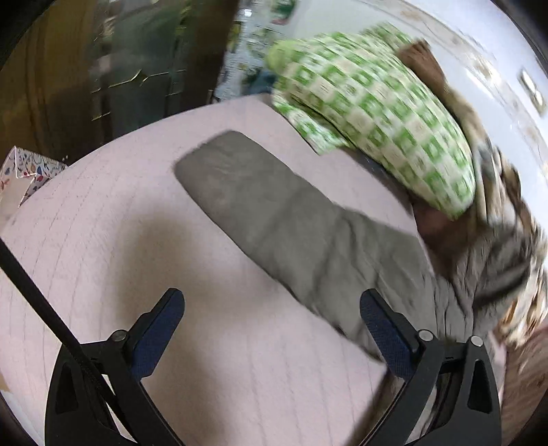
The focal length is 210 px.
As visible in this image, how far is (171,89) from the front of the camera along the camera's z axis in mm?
563

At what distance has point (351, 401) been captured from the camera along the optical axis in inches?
6.31

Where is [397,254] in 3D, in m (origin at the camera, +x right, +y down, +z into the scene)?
(0.161, 0.033, 0.239)

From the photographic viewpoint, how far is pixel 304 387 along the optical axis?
0.16 m

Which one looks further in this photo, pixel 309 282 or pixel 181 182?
pixel 181 182

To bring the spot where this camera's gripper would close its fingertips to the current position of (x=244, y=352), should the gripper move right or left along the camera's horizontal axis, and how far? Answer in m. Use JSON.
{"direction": "left", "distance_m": 0.026}

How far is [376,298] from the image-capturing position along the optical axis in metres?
0.09

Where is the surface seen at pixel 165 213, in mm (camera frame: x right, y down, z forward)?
(-121, -17, 216)

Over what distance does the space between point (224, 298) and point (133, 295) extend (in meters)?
0.09

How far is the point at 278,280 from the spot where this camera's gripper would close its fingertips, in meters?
0.09

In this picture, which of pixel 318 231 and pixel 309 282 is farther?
pixel 318 231

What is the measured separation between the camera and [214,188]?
240mm

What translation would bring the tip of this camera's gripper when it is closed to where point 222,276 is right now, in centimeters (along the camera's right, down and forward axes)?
(-5.0, 1.2, 7.1)

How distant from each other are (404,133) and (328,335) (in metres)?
0.35

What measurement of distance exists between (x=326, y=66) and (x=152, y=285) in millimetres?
458

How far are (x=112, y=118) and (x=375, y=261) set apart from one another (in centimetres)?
76.6

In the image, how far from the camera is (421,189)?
0.34 m

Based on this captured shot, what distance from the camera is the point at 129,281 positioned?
0.526ft

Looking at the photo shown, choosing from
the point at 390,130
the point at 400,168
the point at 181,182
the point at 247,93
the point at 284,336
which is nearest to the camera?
the point at 284,336

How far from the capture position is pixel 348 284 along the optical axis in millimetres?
218

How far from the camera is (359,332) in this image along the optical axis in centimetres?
19.1

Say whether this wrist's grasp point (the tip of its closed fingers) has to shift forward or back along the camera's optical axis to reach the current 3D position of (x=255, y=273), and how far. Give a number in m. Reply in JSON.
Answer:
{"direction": "forward", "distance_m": 0.086}

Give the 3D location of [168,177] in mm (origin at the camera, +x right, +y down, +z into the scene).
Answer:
(-136, -67, 246)

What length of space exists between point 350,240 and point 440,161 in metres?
0.25

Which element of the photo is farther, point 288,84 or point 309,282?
point 288,84

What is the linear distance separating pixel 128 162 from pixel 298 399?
1.161 ft

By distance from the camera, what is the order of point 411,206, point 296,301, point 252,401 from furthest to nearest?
point 411,206, point 296,301, point 252,401
